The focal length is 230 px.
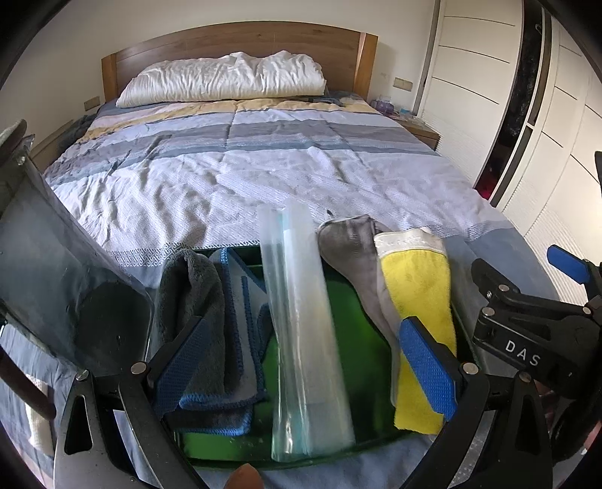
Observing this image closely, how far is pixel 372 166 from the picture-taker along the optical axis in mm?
486

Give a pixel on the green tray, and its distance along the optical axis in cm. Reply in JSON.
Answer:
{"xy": [361, 312], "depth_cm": 24.4}

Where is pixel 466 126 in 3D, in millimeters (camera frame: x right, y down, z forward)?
(1038, -813, 1027)

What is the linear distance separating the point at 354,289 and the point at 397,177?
0.324 meters

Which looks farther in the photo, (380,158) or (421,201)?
(380,158)

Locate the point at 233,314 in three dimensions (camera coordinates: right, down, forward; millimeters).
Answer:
(-60, 52, 191)

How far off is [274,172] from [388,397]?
0.395m

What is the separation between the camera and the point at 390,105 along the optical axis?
1351mm

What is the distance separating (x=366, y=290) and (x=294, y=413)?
0.506 ft

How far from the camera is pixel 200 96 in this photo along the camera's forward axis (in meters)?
0.816

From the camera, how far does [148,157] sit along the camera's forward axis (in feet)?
1.520

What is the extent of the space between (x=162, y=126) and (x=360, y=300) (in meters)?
0.912

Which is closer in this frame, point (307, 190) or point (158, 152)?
point (307, 190)

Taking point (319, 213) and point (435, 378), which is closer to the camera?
point (435, 378)

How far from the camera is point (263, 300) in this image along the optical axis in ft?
0.783

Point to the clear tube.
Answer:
[301,320]

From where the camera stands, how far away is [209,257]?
245 millimetres

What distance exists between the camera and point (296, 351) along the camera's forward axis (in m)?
0.182

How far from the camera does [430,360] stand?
75 mm
